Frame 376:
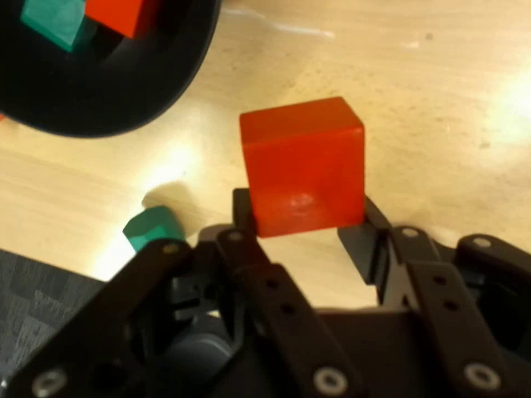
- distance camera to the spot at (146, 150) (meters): 0.287
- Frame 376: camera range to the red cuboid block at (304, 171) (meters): 0.129
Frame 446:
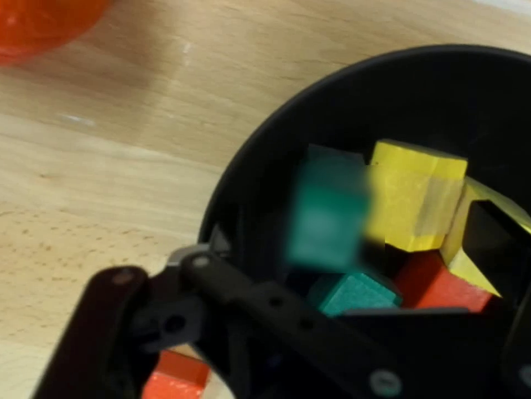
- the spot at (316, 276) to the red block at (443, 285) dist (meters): 0.063
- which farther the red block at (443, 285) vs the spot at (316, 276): spot at (316, 276)
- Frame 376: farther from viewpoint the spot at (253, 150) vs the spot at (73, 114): spot at (73, 114)
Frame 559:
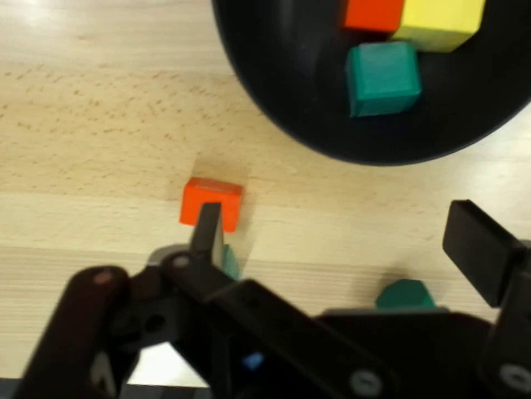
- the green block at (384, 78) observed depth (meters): 0.220
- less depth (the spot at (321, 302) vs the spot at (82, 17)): spot at (82, 17)
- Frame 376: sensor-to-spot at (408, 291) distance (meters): 0.100
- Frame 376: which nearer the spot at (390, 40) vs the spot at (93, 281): spot at (390, 40)
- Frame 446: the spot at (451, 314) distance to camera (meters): 0.092
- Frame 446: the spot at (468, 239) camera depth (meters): 0.156
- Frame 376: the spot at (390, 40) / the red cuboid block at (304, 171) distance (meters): 0.131
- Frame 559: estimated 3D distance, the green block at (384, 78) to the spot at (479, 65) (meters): 0.059
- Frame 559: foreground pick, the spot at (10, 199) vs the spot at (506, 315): spot at (506, 315)
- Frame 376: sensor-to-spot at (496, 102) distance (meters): 0.232
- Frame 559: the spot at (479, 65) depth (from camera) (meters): 0.229
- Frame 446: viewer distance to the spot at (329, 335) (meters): 0.076
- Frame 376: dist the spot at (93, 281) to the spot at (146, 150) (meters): 1.670
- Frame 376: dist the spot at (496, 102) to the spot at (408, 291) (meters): 0.177
